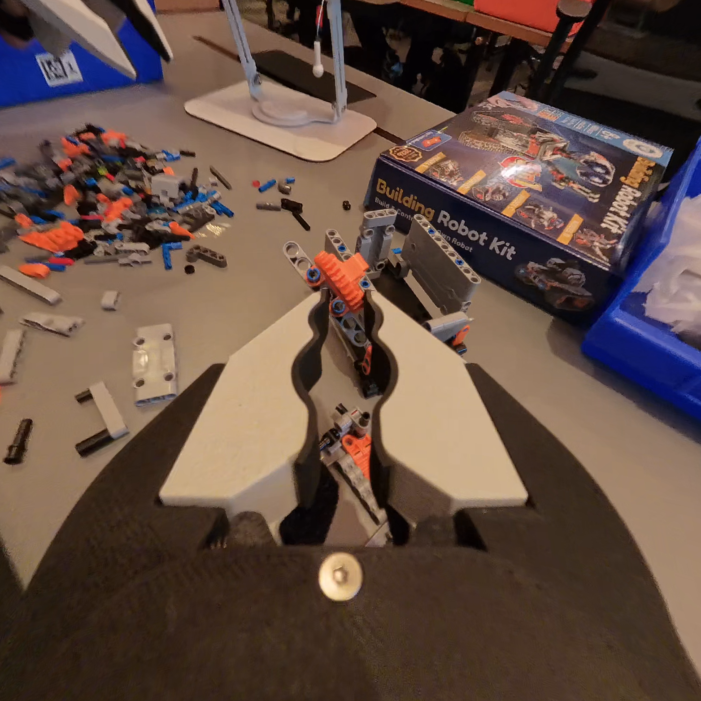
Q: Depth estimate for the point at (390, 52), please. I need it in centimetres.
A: roughly 215.5 centimetres
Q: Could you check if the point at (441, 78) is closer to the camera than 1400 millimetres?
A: no
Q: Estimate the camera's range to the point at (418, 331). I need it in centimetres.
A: roughly 10.7 centimetres
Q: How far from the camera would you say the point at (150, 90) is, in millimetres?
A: roughly 477 millimetres
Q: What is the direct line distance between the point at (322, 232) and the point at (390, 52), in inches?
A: roughly 100.4 inches
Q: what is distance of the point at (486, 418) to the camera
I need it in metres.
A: roughly 0.080 metres
